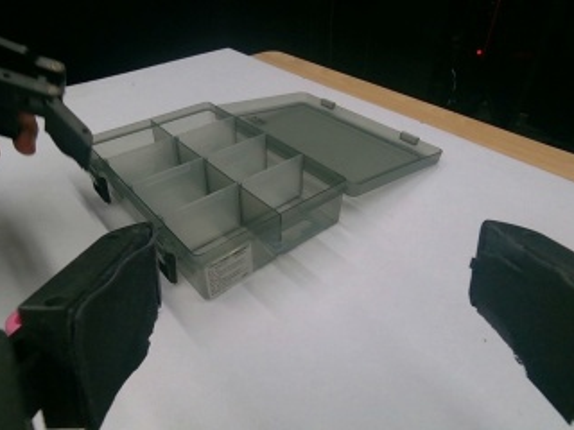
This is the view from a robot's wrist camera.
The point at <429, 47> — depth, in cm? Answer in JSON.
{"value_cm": 147.7}
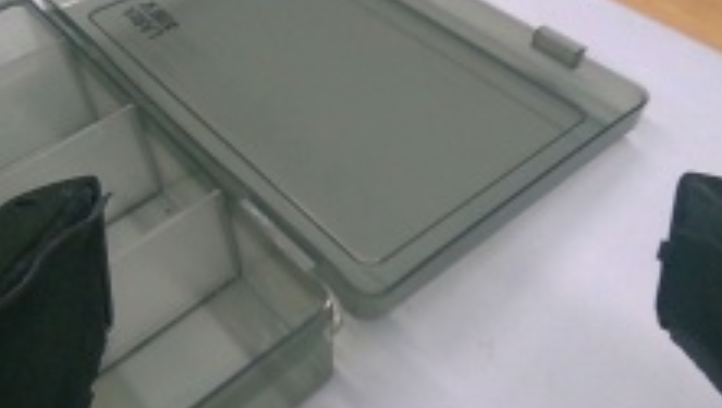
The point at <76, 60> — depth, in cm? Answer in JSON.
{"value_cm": 24.6}
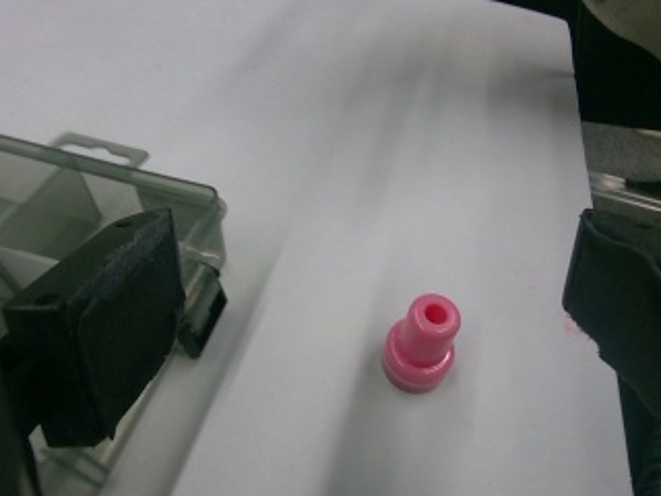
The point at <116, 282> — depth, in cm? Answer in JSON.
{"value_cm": 7.0}
